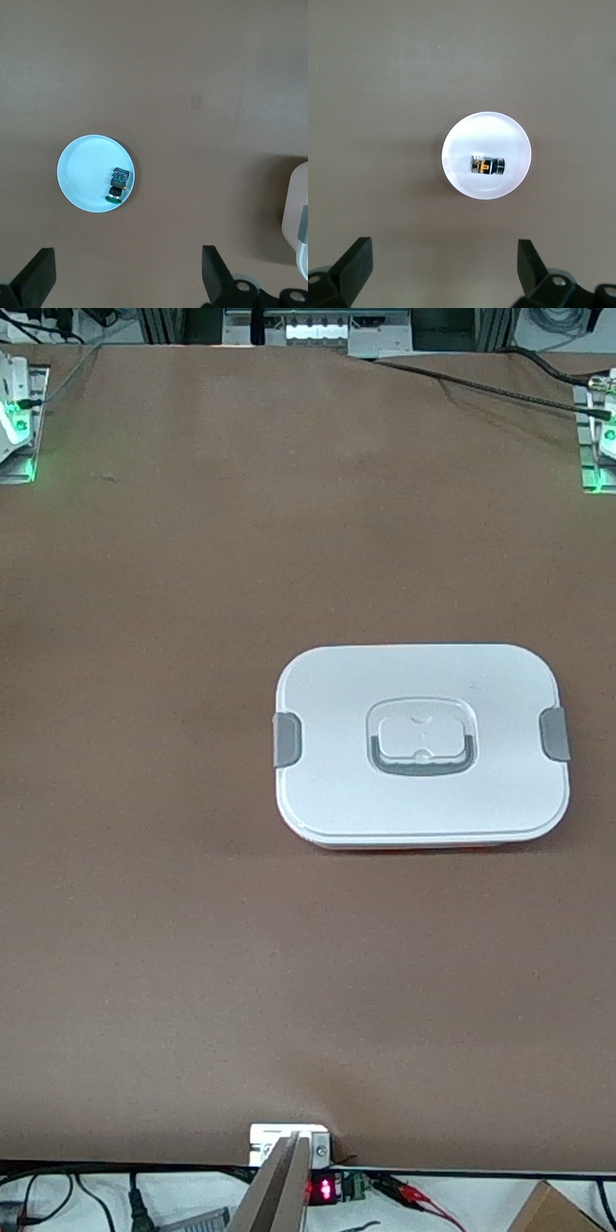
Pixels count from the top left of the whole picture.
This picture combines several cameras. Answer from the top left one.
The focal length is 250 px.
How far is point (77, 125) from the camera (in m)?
0.58
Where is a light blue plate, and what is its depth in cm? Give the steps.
Location: (82, 172)
Opposite edges: (57, 173), (135, 173)
Size in pixels = 135 − 57 = 78 px
Real size ≈ 18.6 cm
Distance = focal length × real size ÷ size in pixels = 250 × 18.6 ÷ 78 = 59.6 cm
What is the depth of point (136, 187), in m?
0.59
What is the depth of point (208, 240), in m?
0.59
